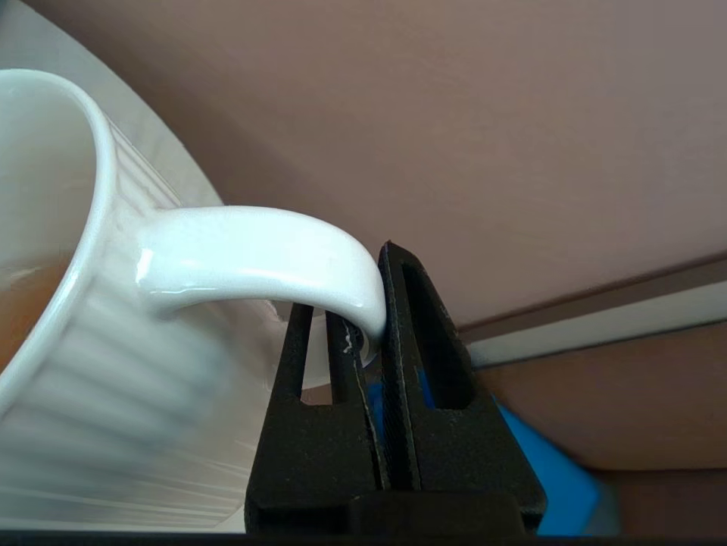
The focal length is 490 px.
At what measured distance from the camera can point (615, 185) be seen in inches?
12.30

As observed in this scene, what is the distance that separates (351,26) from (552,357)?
37.2 cm

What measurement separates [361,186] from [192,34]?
0.506ft

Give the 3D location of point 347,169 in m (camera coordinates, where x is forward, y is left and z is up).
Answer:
(0.356, 0.012, 0.076)

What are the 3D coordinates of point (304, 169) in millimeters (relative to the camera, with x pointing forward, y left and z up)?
(367, 45, 78)

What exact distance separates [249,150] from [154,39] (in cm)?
9.8

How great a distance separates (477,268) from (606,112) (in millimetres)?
187

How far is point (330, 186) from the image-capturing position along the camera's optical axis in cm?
37.6

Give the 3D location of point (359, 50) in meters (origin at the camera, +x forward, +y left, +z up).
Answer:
(0.266, 0.003, 0.121)

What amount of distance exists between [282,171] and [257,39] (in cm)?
11.5

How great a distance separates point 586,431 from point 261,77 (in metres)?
0.452

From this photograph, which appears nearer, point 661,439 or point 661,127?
point 661,127

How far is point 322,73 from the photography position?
0.285m

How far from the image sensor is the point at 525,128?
11.39 inches

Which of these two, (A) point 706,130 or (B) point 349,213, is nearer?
(A) point 706,130

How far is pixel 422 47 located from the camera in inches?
10.10

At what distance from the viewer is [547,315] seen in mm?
465

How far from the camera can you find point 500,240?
39.0cm

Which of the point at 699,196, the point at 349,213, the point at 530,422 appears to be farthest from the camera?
the point at 530,422

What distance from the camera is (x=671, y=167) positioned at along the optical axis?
292mm

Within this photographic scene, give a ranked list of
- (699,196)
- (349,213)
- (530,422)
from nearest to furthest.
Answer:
(699,196) < (349,213) < (530,422)

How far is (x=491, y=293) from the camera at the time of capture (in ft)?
1.535

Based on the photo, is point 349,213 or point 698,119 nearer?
point 698,119
